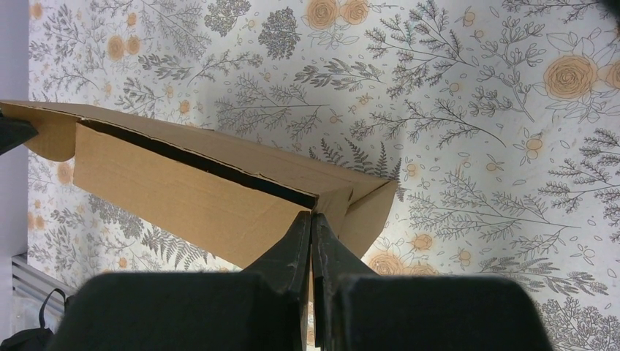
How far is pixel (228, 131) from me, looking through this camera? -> 440 mm
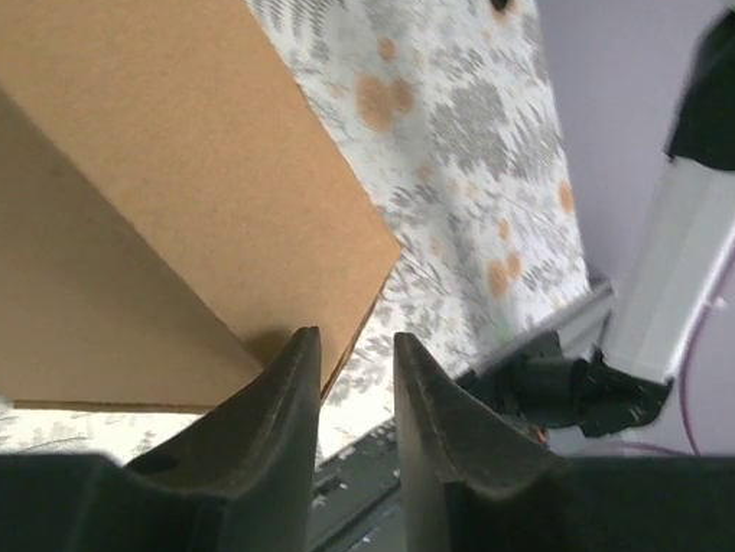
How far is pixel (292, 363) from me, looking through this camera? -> 119 mm
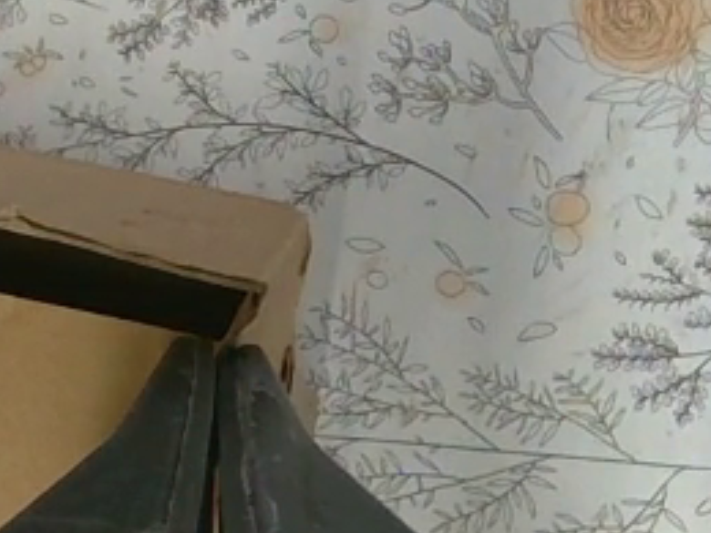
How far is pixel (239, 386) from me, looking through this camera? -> 124 mm
